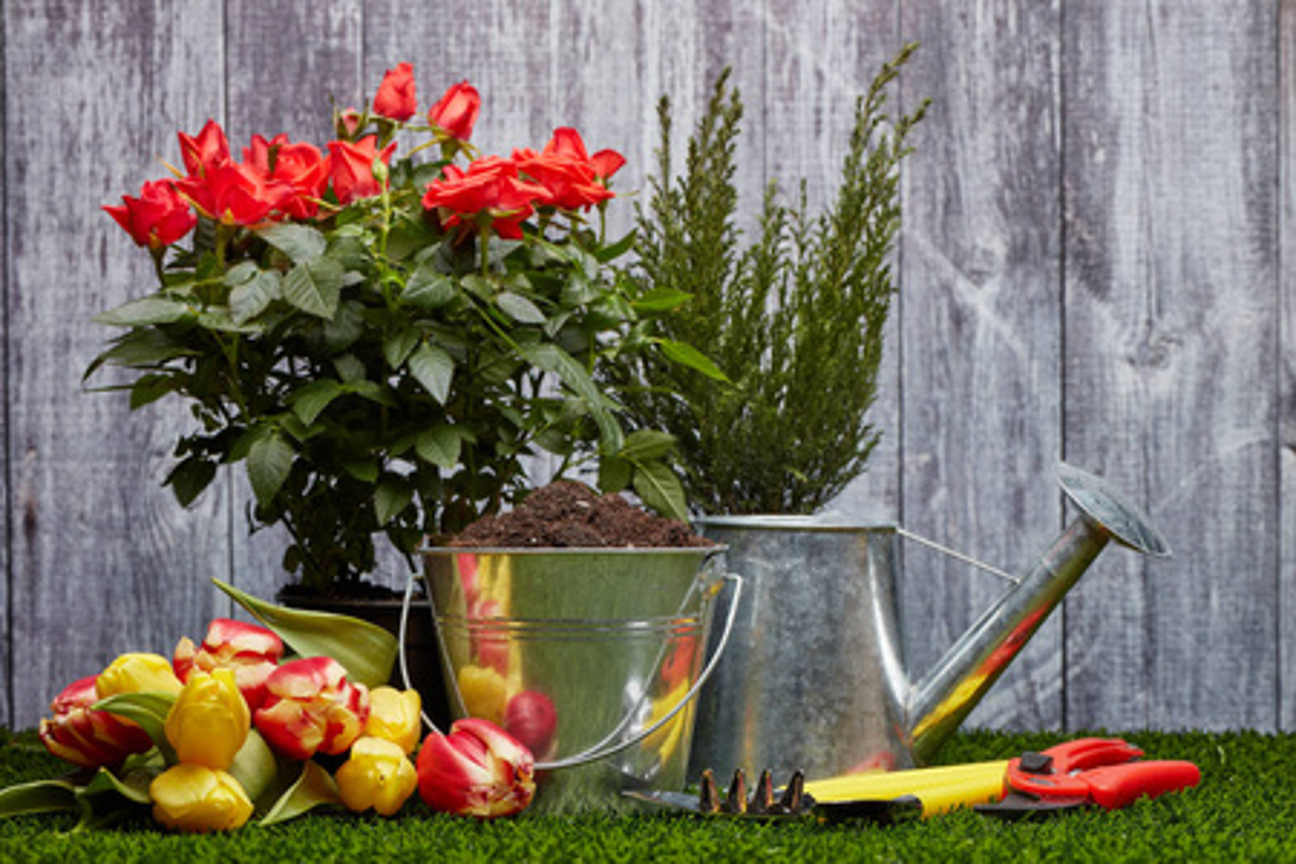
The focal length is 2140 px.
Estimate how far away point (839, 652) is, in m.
1.223
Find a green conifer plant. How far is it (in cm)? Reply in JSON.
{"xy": [767, 315], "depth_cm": 137.2}
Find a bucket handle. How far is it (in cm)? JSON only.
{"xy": [600, 747], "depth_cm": 111.7}
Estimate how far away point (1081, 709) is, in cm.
160.8
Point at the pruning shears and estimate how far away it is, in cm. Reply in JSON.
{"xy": [1087, 779], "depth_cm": 113.6}
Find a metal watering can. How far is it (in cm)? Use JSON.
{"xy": [851, 637], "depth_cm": 122.4}
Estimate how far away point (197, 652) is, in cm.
112.8
